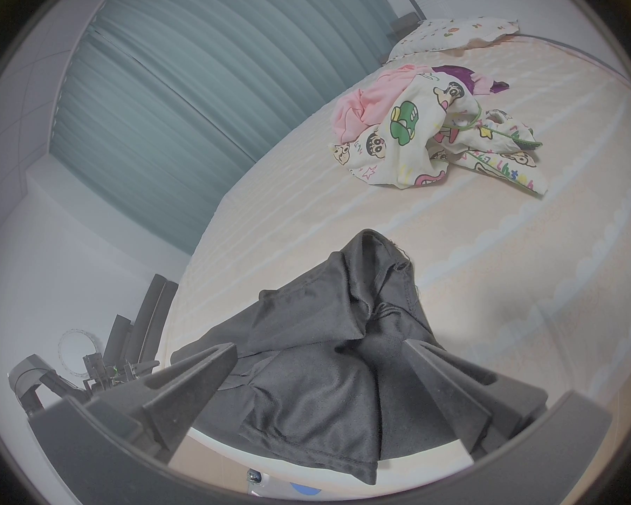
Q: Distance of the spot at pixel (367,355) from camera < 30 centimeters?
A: yep
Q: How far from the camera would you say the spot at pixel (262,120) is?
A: 122.6 centimeters
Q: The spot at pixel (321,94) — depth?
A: 112.2 centimeters
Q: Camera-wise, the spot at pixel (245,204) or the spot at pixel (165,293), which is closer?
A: the spot at pixel (245,204)
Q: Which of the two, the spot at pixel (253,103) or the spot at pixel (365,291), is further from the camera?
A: the spot at pixel (253,103)
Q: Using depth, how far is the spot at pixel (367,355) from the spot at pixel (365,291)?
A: 5.4 centimeters
